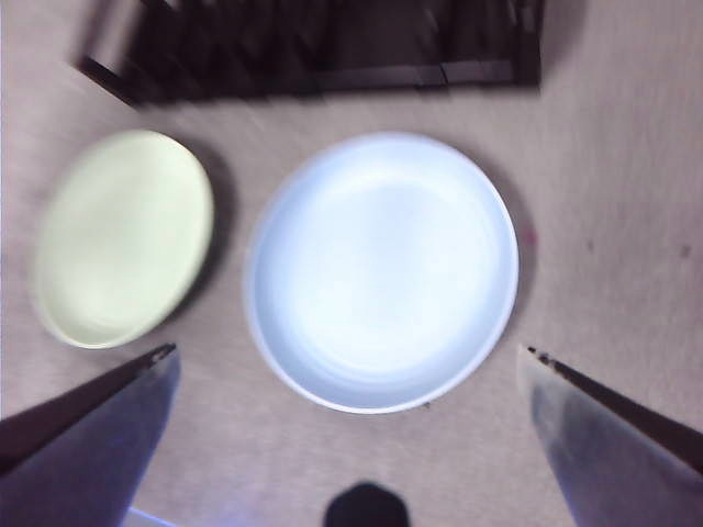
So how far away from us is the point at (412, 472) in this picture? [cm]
32.6

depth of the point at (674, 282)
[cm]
30.0

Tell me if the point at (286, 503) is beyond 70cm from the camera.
no

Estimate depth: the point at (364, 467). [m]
0.339

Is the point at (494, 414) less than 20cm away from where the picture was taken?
no

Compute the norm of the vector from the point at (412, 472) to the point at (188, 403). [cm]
19.0

